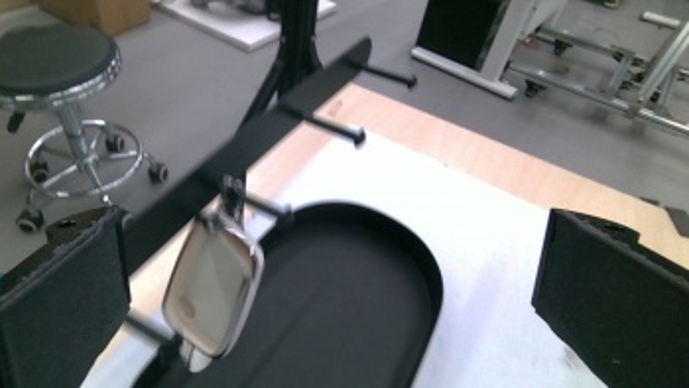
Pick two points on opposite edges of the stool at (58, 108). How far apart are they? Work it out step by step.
Real span ≈ 45.1 cm
Opposite edges: (29, 29), (90, 193)
Apparent span = sqrt((90 - 29)^2 + (193 - 29)^2) = 175 px
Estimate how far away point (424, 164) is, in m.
0.489
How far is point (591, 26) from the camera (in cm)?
241.2
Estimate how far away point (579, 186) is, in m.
0.509
